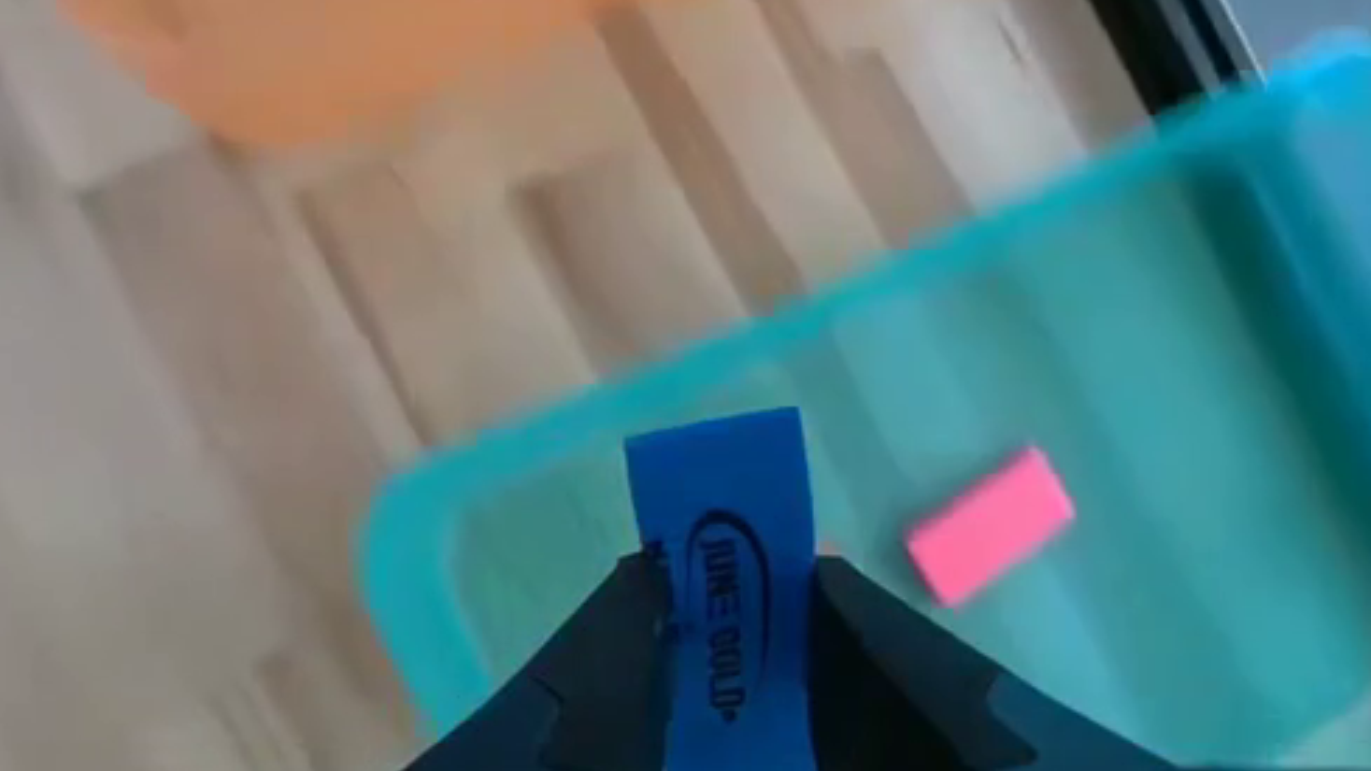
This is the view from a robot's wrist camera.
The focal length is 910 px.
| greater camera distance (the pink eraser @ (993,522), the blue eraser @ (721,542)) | pink eraser |
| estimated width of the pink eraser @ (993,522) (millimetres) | 24 |
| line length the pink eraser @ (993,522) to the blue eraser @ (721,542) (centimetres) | 17 |
